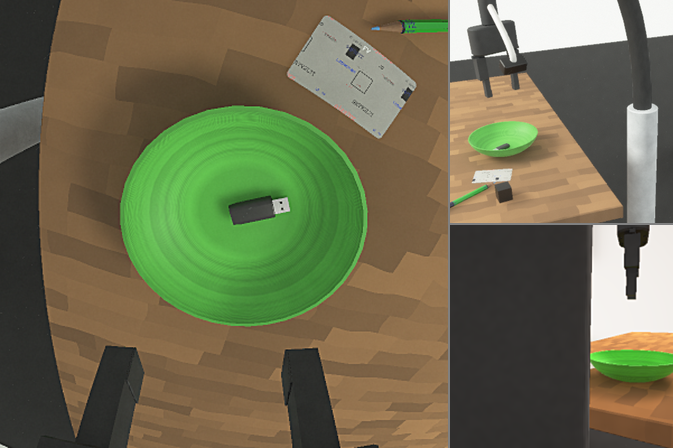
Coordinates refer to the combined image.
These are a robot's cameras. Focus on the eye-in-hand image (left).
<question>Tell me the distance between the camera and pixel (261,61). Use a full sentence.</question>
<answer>The distance from the camera to pixel (261,61) is 206 mm.</answer>
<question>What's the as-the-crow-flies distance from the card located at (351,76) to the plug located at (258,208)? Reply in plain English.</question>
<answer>Straight-line distance, the card located at (351,76) to the plug located at (258,208): 120 mm.</answer>
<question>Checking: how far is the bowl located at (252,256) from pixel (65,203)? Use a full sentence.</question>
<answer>The bowl located at (252,256) and pixel (65,203) are 172 mm apart.</answer>
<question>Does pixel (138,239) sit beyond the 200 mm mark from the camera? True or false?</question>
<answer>true</answer>
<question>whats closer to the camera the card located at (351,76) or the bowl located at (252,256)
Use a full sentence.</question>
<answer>When the card located at (351,76) and the bowl located at (252,256) are compared by distance to the camera, the closer is the card.</answer>
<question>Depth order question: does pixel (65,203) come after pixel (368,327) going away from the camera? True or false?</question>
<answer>false</answer>
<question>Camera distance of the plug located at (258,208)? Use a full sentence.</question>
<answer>From the look of it, the plug located at (258,208) is 244 mm from the camera.</answer>
